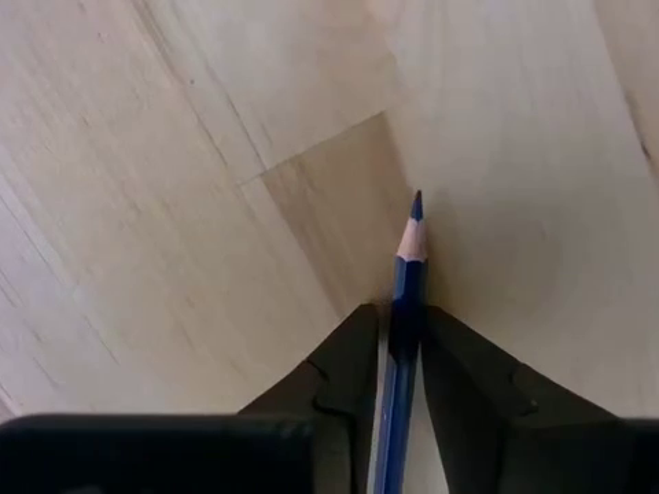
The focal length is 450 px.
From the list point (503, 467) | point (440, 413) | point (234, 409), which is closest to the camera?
point (503, 467)

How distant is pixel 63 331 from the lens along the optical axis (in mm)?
102

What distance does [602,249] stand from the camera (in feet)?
0.32

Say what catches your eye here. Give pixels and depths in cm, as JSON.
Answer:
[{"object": "wooden table", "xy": [129, 206], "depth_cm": 9.6}, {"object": "blue pencil", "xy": [402, 297], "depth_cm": 9.7}]

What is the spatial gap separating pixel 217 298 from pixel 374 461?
5.6cm

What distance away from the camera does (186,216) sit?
0.10 m

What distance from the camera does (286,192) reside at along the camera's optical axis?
0.310ft

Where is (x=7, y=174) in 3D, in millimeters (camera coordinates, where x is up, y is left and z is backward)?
(15, 65, -95)

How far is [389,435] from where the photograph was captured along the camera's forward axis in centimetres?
10.4

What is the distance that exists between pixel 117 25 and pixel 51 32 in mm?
12

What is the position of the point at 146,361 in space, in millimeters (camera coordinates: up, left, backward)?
(-26, 41, -104)

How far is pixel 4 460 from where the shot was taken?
3.8cm

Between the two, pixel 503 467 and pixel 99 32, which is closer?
pixel 503 467

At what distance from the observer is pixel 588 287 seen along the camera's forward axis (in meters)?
0.10

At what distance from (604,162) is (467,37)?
40 mm

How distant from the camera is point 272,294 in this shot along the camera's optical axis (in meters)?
0.10

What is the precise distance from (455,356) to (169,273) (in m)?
0.06
